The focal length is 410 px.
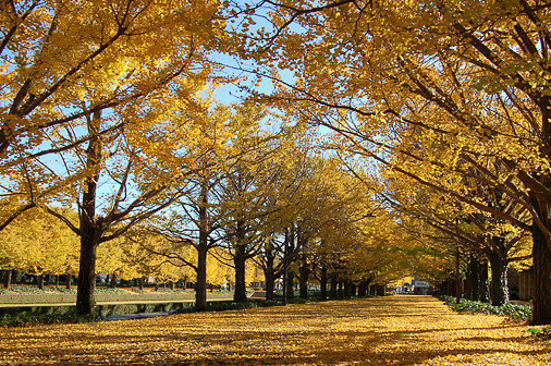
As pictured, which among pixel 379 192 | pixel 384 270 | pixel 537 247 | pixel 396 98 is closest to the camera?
pixel 396 98

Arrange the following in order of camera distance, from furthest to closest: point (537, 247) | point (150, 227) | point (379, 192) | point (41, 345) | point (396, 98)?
point (150, 227) → point (379, 192) → point (537, 247) → point (396, 98) → point (41, 345)

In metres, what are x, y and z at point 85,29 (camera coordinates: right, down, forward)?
(-3.13, -2.53, 6.94)

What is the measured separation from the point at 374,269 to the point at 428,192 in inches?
905

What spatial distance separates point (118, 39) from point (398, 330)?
8475 millimetres

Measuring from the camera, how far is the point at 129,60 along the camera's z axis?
8359 millimetres

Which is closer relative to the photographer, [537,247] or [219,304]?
[537,247]

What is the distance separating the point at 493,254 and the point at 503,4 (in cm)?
1427

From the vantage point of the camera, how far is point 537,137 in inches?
312

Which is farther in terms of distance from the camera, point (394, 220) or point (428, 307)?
point (428, 307)

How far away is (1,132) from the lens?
7102mm

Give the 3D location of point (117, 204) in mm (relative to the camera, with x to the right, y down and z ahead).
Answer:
(-4571, 618, 12056)

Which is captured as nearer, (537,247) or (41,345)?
(41,345)

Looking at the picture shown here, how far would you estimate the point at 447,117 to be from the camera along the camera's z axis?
27.6 ft

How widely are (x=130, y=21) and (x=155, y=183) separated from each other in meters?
3.69

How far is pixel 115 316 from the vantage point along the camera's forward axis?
17169 millimetres

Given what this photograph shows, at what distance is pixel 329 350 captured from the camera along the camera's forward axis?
6.39 m

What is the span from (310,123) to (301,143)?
2394 millimetres

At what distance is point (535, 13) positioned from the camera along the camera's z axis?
5.34 metres

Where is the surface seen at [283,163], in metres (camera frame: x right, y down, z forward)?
(0.38, -0.86, 18.54)

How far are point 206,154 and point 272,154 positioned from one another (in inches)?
127

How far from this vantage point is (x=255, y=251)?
69.5 feet

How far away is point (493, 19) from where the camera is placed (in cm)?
404
